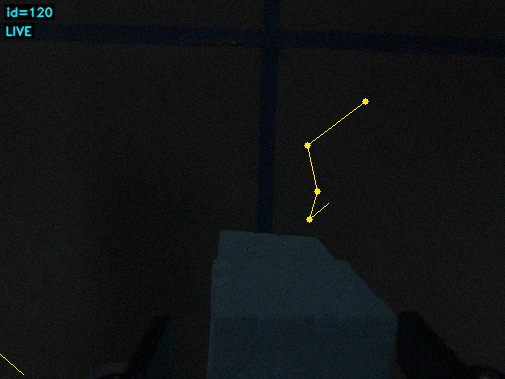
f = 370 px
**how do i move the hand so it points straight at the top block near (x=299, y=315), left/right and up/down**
right 0.003 m, up 0.018 m

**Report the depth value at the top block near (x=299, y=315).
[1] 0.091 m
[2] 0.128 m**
[2] 0.128 m

